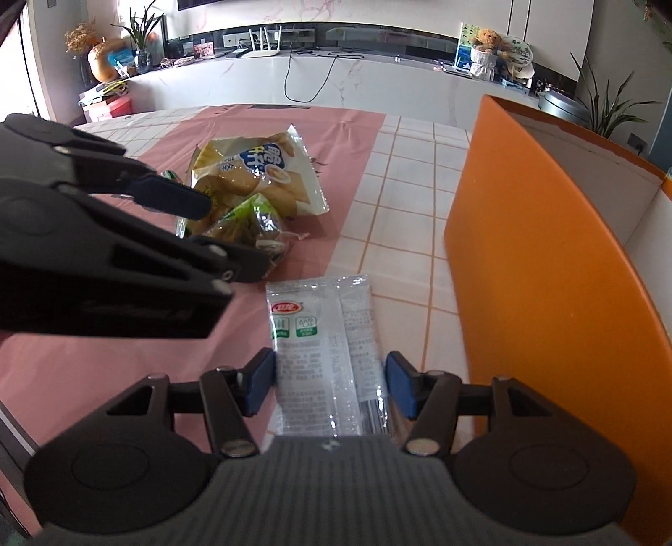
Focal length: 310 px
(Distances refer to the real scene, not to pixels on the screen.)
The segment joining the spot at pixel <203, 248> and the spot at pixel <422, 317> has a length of 13 cm.
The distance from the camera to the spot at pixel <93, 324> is 7 cm.
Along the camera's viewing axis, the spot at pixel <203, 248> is 11 cm out.
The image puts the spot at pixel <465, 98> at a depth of 127 cm.
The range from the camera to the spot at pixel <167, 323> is 9 cm.
